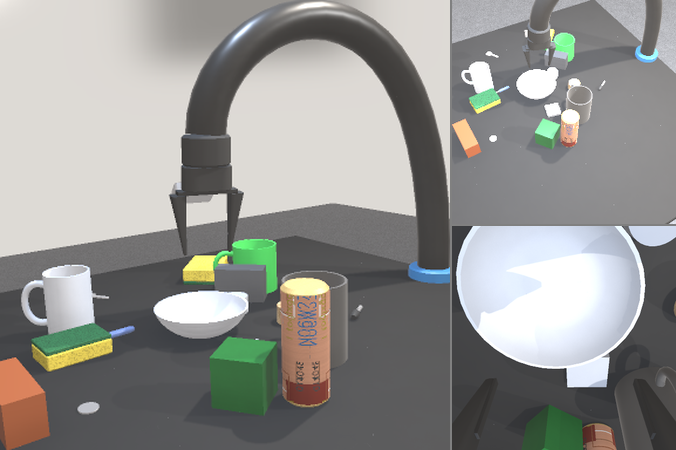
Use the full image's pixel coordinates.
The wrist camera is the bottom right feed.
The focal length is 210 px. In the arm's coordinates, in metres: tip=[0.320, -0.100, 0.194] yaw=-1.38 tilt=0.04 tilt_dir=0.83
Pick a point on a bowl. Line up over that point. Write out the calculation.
Bowl: at (550, 281)
Going straight down, the gripper lands at: (569, 286)
Offset right in the image ≈ -0.017 m
Offset up in the image ≈ 0.004 m
Image right, in the arm's axes = (cos(yaw), sin(yaw)) = (cos(-1.38), sin(-1.38)) = (0.190, -0.982)
Image up, in the arm's axes = (-sin(yaw), cos(yaw)) = (0.982, 0.190)
Move = offset right × image right + offset up × image up = -0.017 × (0.190, -0.982) + 0.004 × (0.982, 0.190) = (0.001, 0.017) m
Goal = tip + move = (0.320, -0.100) + (0.001, 0.017) = (0.321, -0.083) m
Distance to move = √(0.001² + 0.017²) = 0.017 m
Already lined up (within 0.02 m)? 0.017 < 0.02, so yes
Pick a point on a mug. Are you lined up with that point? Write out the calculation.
Mug: at (668, 396)
Going straight down, the gripper lands at: (569, 286)
Offset right in the image ≈ 0.103 m
Offset up in the image ≈ -0.100 m
Image right, in the arm's axes = (cos(yaw), sin(yaw)) = (cos(-1.38), sin(-1.38)) = (0.190, -0.982)
Image up, in the arm's axes = (-sin(yaw), cos(yaw)) = (0.982, 0.190)
Move = offset right × image right + offset up × image up = 0.103 × (0.190, -0.982) + (-0.100) × (0.982, 0.190) = (-0.079, -0.120) m
Goal = tip + move = (0.320, -0.100) + (-0.079, -0.120) = (0.241, -0.220) m
Distance to move = √((-0.079)² + (-0.120)²) = 0.144 m
Lined up (within 0.02 m)? 0.144 ≥ 0.02, so no
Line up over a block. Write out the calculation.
Block: at (552, 441)
Going straight down, the gripper lands at: (569, 286)
Offset right in the image ≈ -0.017 m
Offset up in the image ≈ -0.182 m
Image right, in the arm's axes = (cos(yaw), sin(yaw)) = (cos(-1.38), sin(-1.38)) = (0.190, -0.982)
Image up, in the arm's axes = (-sin(yaw), cos(yaw)) = (0.982, 0.190)
Move = offset right × image right + offset up × image up = -0.017 × (0.190, -0.982) + (-0.182) × (0.982, 0.190) = (-0.182, -0.018) m
Goal = tip + move = (0.320, -0.100) + (-0.182, -0.018) = (0.138, -0.118) m
Distance to move = √((-0.182)² + (-0.018)²) = 0.183 m
Already lined up (within 0.02 m)? 0.183 ≥ 0.02, so no
